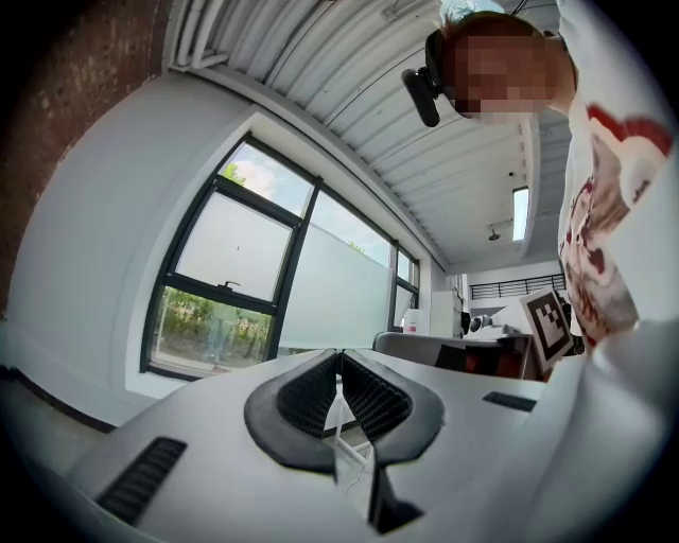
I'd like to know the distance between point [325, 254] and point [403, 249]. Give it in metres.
1.88 m.
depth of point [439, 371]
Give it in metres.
0.06 m.
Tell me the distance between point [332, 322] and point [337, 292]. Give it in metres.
0.35 m.
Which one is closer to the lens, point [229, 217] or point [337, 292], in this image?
Point [229, 217].
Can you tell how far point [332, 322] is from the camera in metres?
1.68 m.
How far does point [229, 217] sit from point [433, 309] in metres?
3.31 m.
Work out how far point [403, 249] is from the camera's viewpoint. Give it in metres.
2.99 m.
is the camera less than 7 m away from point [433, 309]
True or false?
True.
